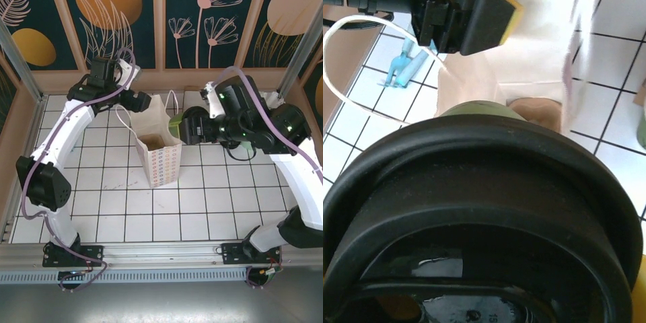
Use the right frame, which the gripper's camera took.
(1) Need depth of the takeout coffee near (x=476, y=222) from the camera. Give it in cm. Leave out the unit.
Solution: 5.5
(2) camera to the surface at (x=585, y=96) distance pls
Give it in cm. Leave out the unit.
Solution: 50.0
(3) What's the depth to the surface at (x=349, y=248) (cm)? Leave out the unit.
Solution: 5.6
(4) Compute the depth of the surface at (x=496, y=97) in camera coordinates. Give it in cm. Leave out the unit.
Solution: 42.7
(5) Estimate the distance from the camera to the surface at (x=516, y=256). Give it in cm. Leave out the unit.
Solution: 6.4
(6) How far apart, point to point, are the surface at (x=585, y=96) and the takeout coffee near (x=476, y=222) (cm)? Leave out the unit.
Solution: 50.0
